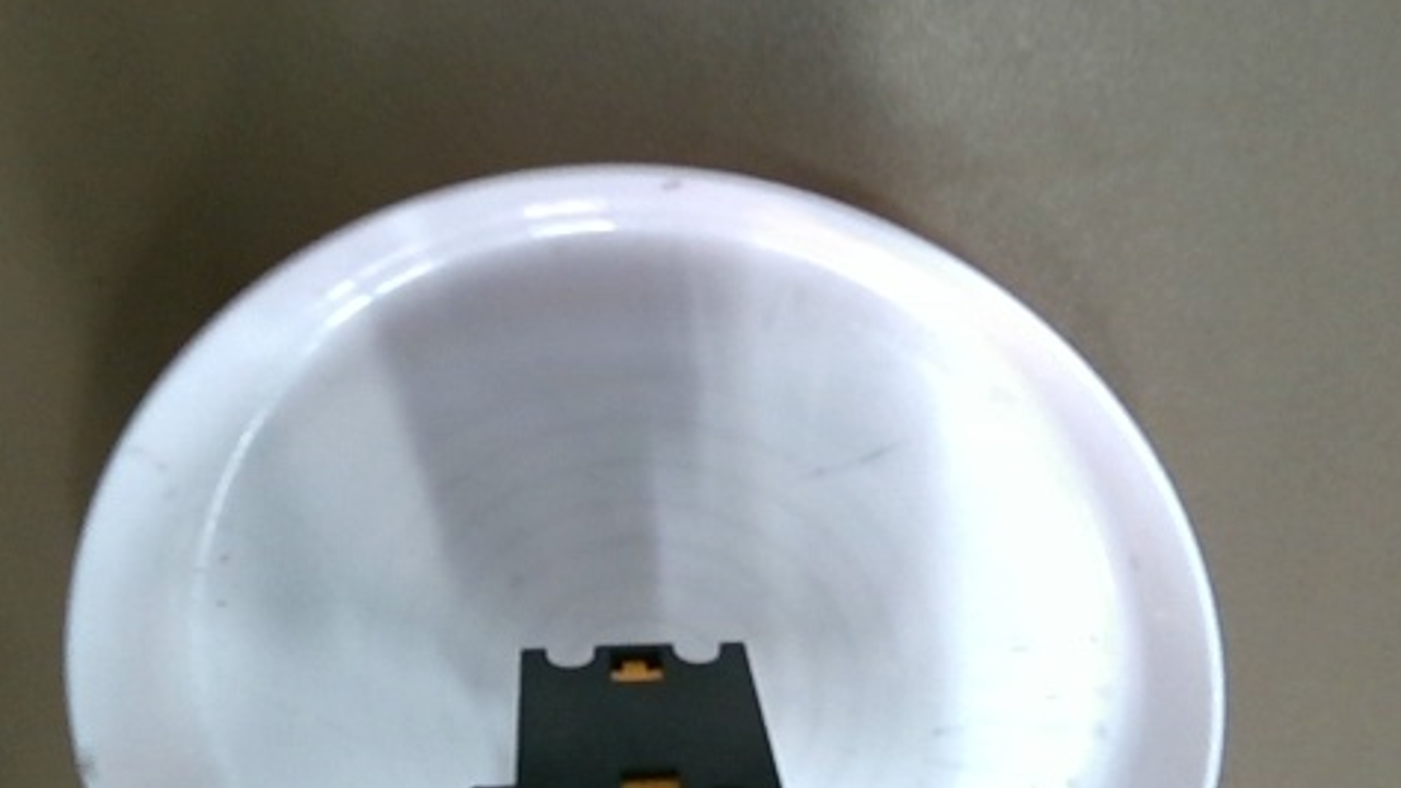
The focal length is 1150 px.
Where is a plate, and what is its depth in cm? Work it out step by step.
Location: (617, 404)
Endpoints: (75, 571), (1204, 576)
Size in the image = √((1204 − 75)² + (576 − 571)²) = 1129 px
Real size ≈ 17.6 cm
Depth = focal length × real size ÷ size in the image = 1150 × 17.6 ÷ 1129 = 17.9 cm
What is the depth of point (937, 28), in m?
0.17
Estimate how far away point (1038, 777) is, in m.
0.20
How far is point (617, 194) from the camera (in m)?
0.16
